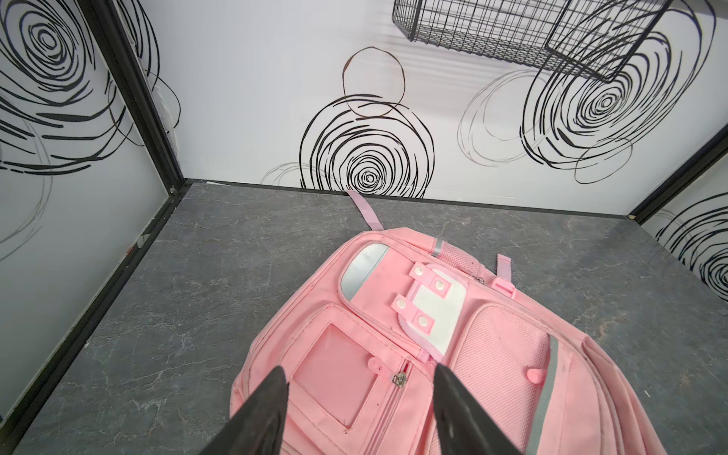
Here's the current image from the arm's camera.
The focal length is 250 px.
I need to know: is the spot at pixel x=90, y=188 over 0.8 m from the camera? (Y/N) N
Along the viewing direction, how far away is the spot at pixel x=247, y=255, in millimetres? Approximately 437 mm.
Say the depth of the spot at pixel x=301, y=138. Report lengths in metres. Roughly 0.549 m.
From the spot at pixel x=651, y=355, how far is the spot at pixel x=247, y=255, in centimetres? Straight line: 68.5 cm.
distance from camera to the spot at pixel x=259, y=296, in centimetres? Estimated at 39.0 cm.
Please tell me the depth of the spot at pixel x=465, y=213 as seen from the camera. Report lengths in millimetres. 601 mm, roughly.
